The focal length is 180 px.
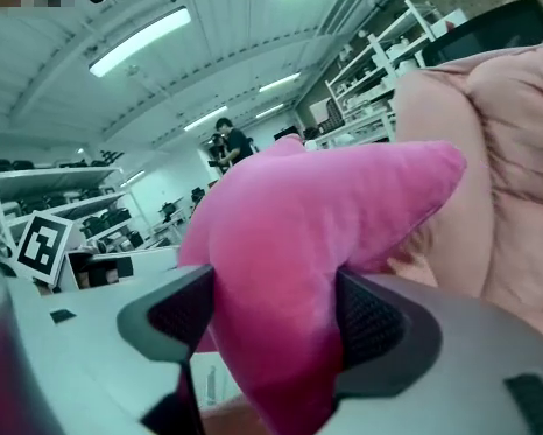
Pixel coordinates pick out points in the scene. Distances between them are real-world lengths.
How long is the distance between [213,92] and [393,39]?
3887 mm

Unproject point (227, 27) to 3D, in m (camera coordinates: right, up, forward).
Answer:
(-0.664, 2.629, 1.564)

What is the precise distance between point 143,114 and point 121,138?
1.14 m

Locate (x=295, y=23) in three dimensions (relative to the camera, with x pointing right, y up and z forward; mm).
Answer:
(408, 3345, 1928)

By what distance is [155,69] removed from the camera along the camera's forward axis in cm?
174.3

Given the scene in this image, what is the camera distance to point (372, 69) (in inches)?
87.22

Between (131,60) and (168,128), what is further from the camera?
(168,128)

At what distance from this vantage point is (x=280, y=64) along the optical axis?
10.855 ft

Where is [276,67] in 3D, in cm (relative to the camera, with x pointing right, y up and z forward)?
(11.0, 368.3, 336.2)

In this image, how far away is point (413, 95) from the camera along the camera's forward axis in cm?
19.3

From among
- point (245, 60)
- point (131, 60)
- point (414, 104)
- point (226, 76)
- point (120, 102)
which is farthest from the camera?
point (226, 76)

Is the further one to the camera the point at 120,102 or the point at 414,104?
the point at 120,102

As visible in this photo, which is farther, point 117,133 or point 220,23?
point 117,133

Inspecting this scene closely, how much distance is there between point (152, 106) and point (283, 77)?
10.421ft

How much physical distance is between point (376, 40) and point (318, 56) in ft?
8.12

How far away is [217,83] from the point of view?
303.0 centimetres

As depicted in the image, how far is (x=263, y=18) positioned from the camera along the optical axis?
1598 millimetres

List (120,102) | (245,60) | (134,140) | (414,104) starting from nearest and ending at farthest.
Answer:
(414,104) → (120,102) → (245,60) → (134,140)

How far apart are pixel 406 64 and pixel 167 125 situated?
17.355ft

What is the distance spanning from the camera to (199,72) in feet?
7.67

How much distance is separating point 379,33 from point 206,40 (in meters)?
3.09

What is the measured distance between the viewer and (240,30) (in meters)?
1.73

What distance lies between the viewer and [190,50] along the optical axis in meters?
1.73
